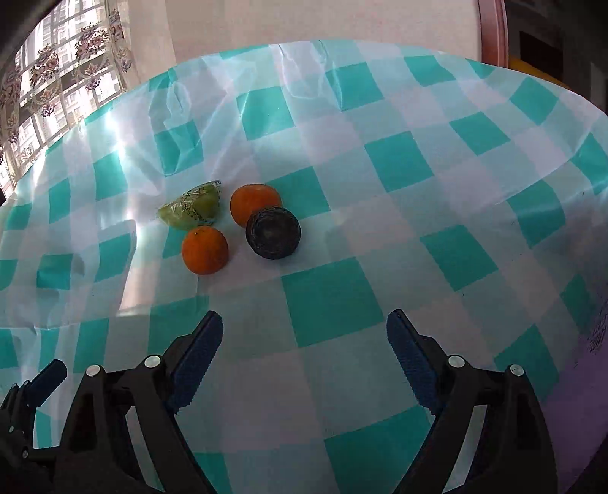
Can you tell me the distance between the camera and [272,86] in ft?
0.693

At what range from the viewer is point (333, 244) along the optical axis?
0.180m

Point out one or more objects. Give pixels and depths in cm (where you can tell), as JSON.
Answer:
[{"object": "dark round fruit", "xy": [273, 233], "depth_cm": 16.3}, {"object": "curtained window", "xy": [57, 76]}]

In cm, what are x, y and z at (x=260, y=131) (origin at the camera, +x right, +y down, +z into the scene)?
(-4.8, -13.1, 22.7)

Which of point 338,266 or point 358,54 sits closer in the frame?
point 338,266

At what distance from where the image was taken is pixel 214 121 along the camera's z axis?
215 millimetres

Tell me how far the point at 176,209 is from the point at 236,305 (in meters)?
0.101

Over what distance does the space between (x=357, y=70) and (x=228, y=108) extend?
0.154m

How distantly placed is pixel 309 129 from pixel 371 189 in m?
0.097

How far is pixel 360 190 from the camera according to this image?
209mm

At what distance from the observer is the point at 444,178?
0.629ft

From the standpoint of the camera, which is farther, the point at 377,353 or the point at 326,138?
the point at 326,138

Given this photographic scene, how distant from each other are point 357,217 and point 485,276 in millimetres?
119

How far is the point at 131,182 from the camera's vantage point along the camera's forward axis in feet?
0.714

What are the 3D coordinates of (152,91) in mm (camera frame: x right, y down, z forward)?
(-174, -183, 176)

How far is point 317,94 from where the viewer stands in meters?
0.221

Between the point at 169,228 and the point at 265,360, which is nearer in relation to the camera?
the point at 265,360

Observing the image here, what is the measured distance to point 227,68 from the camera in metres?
0.189
